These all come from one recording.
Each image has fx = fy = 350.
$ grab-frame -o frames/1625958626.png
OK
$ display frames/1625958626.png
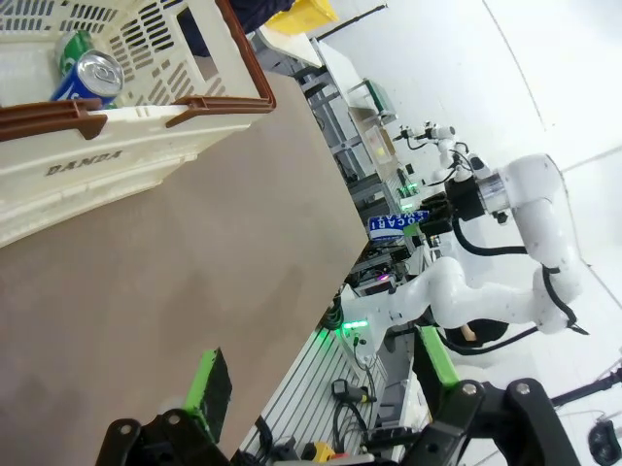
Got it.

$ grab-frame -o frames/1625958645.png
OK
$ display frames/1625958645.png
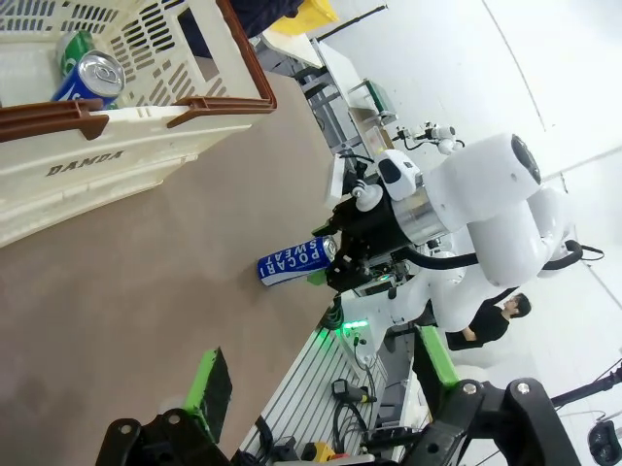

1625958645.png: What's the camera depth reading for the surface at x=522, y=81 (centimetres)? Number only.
260.7

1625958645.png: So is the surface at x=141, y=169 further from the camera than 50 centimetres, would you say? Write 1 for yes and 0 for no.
0

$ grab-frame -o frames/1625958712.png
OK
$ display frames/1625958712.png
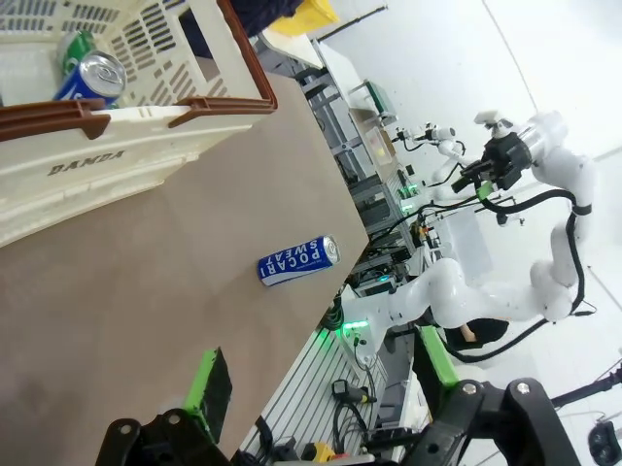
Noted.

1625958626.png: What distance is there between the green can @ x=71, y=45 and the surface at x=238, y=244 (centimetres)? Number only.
41.8

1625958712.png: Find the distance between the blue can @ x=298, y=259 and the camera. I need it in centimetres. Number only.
55.3

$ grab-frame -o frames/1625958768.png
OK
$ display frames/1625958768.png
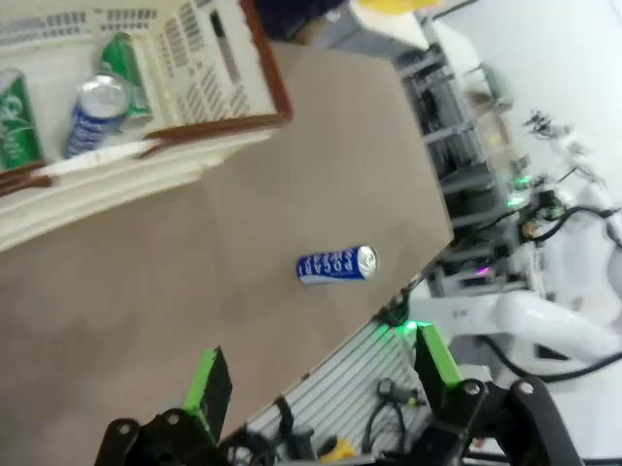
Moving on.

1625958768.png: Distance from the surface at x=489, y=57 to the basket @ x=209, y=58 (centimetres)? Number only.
318.3

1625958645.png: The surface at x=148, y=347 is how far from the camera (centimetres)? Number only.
38.1

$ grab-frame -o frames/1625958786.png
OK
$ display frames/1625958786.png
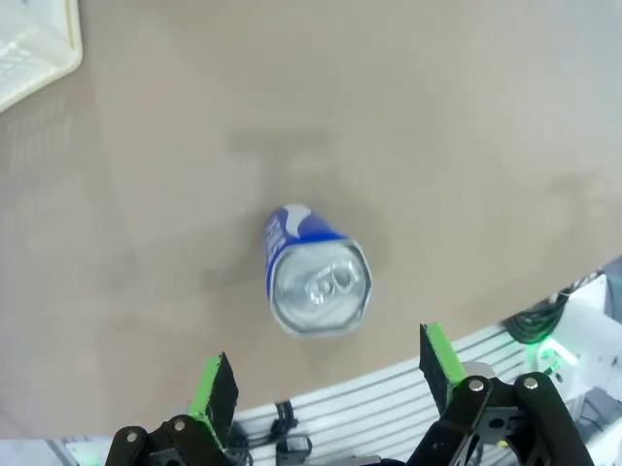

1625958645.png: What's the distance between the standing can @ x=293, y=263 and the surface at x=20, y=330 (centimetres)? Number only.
39.1

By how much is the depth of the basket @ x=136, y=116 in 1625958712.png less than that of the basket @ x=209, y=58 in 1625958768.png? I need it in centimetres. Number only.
17.3

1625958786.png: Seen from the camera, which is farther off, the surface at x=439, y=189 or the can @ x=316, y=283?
surface at x=439, y=189

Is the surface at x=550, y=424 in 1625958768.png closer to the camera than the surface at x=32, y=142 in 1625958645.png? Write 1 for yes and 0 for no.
1

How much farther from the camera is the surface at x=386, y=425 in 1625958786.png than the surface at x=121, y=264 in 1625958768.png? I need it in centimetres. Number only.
12.5

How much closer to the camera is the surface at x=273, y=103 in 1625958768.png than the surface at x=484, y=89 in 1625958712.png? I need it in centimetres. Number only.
247.9

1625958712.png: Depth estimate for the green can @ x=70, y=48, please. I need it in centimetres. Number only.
30.6

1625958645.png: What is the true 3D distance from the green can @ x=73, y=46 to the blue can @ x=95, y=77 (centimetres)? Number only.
16.5

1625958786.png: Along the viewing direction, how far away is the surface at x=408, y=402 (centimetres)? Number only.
52.5

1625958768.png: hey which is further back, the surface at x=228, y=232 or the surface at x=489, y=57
surface at x=489, y=57

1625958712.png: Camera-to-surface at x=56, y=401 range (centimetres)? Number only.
24.5

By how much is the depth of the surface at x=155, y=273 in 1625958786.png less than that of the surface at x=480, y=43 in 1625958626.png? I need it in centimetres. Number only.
234.5

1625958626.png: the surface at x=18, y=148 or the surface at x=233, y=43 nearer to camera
surface at x=18, y=148

